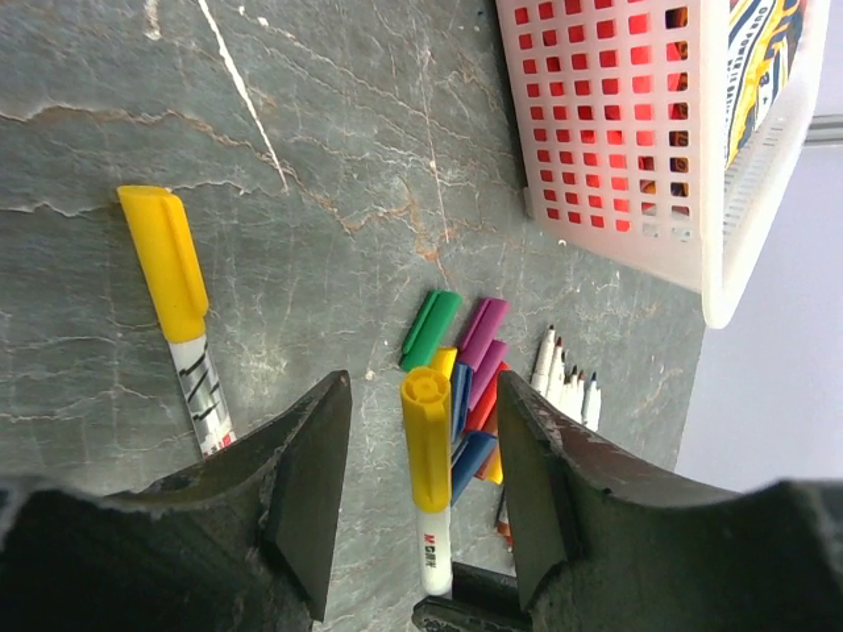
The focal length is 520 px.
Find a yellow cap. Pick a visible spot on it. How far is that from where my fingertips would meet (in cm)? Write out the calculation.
Where the fingertips would meet: pixel (421, 381), depth: about 14.9 cm
Yellow cap: pixel (156, 217), depth: about 12.7 cm
Forward = object depth - fingertip depth = 12.7 - 14.9 = -2.2 cm
Right of the fingertips: about -6.6 cm
Down from the fingertips: about -4.3 cm
Straight-line distance = sqrt(forward^2 + right^2 + down^2) = sqrt((-2.2)^2 + (-6.6)^2 + (-4.3)^2) = 8.2 cm
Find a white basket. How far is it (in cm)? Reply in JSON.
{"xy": [698, 240], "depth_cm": 20.9}
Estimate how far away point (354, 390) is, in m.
0.204
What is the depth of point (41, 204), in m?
0.118
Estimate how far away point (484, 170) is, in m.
0.252
